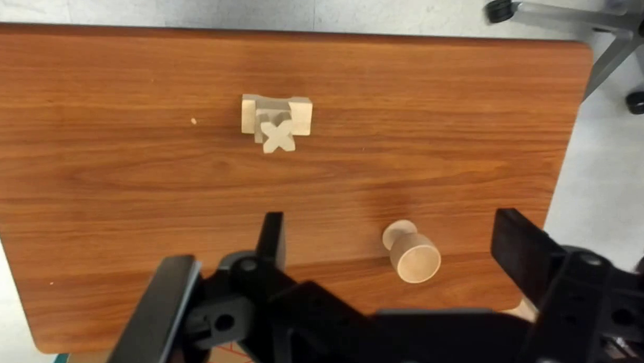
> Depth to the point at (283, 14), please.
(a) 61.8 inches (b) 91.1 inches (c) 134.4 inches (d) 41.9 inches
(d) 41.9 inches
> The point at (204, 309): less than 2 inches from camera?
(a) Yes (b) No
(b) No
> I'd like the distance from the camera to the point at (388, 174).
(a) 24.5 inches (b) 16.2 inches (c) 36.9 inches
(b) 16.2 inches
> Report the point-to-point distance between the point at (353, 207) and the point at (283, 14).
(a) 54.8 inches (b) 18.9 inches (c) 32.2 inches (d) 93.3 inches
(c) 32.2 inches
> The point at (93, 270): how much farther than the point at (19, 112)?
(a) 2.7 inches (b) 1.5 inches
(a) 2.7 inches
